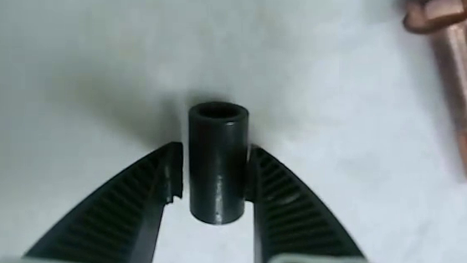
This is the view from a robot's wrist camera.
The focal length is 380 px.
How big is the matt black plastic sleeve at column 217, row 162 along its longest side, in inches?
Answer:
Measured along its longest side, the matt black plastic sleeve at column 217, row 162 is about 1.6 in.
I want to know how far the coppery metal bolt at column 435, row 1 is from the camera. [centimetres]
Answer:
The coppery metal bolt at column 435, row 1 lies at roughly 9.8 cm from the camera.
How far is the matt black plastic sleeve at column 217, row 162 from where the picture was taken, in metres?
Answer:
The matt black plastic sleeve at column 217, row 162 appears at a camera distance of 0.113 m.
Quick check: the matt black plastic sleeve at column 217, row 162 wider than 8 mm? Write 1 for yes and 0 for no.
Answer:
1
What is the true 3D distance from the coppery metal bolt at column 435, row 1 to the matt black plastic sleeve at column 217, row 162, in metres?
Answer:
The matt black plastic sleeve at column 217, row 162 lies at a distance from the coppery metal bolt at column 435, row 1 of about 0.073 m.
